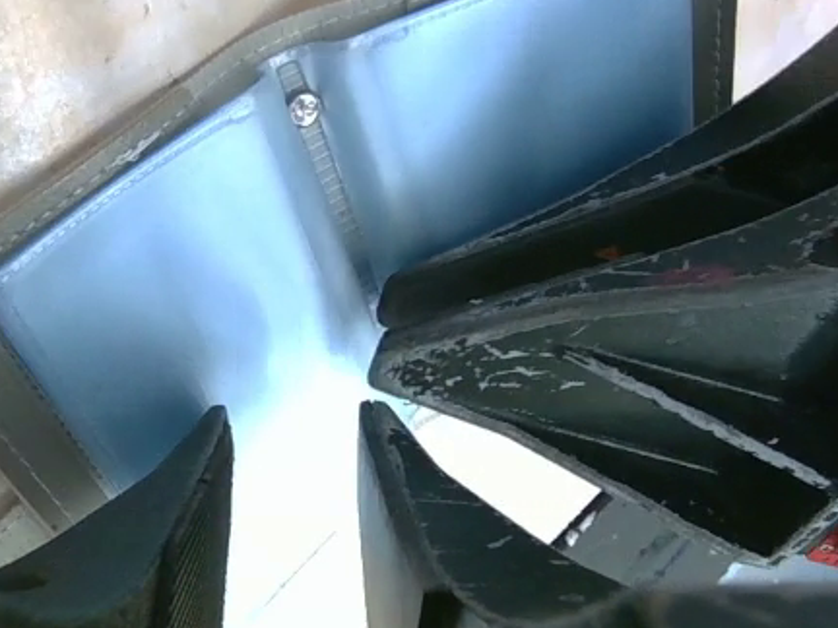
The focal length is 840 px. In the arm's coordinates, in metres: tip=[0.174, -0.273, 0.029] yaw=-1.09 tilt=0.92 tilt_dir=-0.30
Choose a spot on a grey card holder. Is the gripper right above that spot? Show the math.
Grey card holder: at (406, 115)
Where the gripper would land: (251, 403)
Offset right in the picture ~ 0.024 m
Offset up in the picture ~ 0.053 m
Picture right, in the arm's axes = (cos(yaw), sin(yaw)) = (cos(-1.09), sin(-1.09)) = (0.462, -0.887)
Picture up, in the arm's axes = (-sin(yaw), cos(yaw)) = (0.887, 0.462)
Move = offset right * picture right + offset up * picture up = 0.024 * (0.462, -0.887) + 0.053 * (0.887, 0.462) = (0.058, 0.003) m
Target = tip + move = (0.174, -0.273) + (0.058, 0.003) = (0.232, -0.270) m
Length of the move = sqrt(0.058**2 + 0.003**2) = 0.058 m
Lined up (within 0.02 m)? 0.058 >= 0.02, so no
